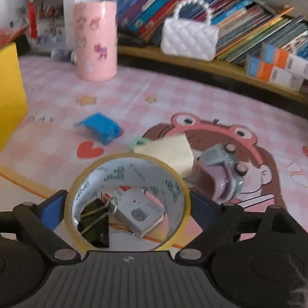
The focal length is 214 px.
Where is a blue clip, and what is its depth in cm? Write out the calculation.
Location: (101, 128)
Edges: (89, 115), (115, 138)
Span in the image = sqrt((115 - 89)^2 + (138 - 115)^2) = 35 px
Real span ≈ 4.5 cm
Depth = focal length * real span / span in the image = 214 * 4.5 / 35 = 27.5 cm
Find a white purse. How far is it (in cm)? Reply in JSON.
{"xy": [189, 37], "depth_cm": 40.8}
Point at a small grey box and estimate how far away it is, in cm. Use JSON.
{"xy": [139, 214], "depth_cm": 17.5}
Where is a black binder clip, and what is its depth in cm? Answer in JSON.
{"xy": [94, 223], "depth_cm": 16.7}
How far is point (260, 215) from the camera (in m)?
0.076
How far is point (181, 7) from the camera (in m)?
0.394
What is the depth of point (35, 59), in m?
0.544
